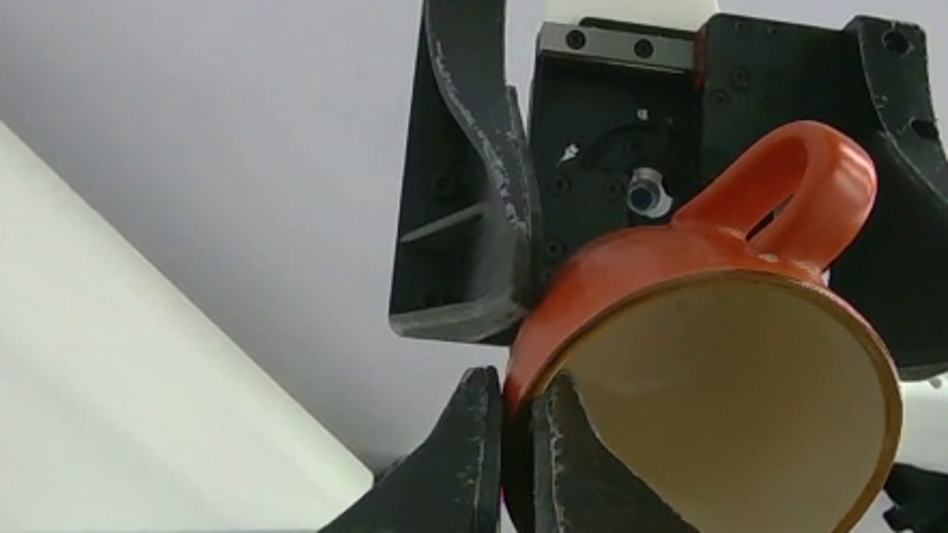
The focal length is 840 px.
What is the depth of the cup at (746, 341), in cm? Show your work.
Physical span ≈ 5.7 cm
Edge pixels: (517, 336), (883, 345)
Apparent span = √((883 − 517)² + (345 − 336)²) = 366 px
Distance = focal length × physical span / apparent span = 840 × 5.7 / 366 = 13.1 cm
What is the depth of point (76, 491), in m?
0.445
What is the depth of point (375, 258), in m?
0.722
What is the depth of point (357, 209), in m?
0.703
